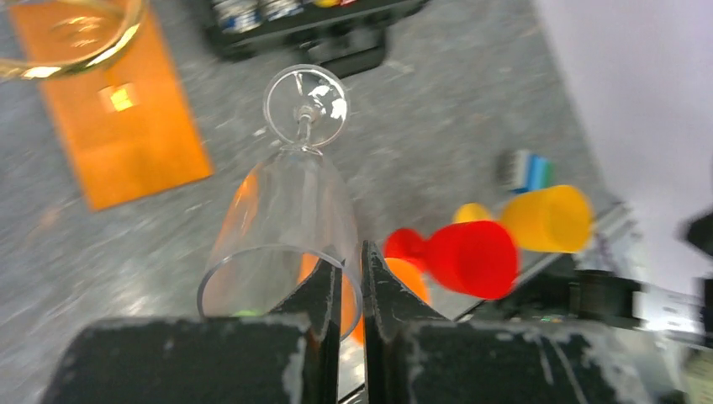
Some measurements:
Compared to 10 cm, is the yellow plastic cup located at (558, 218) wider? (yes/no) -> No.
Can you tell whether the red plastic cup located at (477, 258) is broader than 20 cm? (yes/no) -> No.
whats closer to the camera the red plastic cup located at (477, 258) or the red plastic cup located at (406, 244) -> Should be the red plastic cup located at (477, 258).
